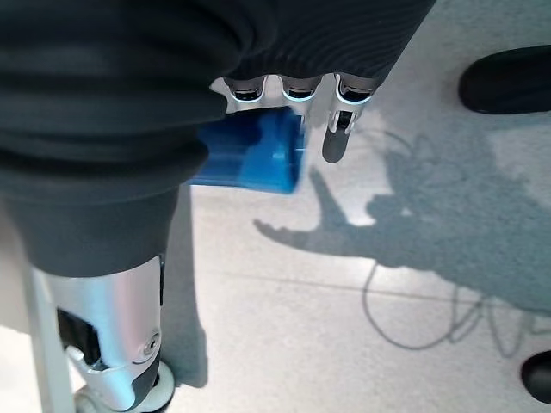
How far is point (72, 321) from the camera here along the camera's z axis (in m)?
0.083

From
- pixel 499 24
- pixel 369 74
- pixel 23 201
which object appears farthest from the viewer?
pixel 499 24

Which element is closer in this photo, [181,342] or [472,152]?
[472,152]

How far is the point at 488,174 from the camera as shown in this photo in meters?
0.362

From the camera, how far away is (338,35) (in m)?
0.079

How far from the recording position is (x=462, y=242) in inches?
15.09

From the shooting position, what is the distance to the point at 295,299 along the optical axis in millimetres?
436

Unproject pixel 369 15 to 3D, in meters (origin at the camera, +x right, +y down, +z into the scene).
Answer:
(0.028, -0.053, 0.071)

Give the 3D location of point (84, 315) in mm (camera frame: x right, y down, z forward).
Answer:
(-53, 29, 82)

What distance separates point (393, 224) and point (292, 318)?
0.214 meters

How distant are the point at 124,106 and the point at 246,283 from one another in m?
0.421

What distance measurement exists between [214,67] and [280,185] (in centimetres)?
7.2

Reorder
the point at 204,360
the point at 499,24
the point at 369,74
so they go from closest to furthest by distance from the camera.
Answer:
the point at 369,74 → the point at 499,24 → the point at 204,360

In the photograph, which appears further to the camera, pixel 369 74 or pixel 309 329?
pixel 309 329

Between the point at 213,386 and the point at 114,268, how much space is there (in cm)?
51.2

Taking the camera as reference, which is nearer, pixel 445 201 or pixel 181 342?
pixel 445 201

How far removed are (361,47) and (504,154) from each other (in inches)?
15.44

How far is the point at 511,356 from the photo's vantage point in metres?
0.382

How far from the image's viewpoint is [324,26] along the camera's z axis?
75 mm

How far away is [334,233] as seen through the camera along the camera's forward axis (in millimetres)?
415

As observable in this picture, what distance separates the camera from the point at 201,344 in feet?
1.598

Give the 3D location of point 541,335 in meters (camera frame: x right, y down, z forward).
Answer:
(0.383, 0.160, 0.368)

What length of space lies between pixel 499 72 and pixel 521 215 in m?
0.183
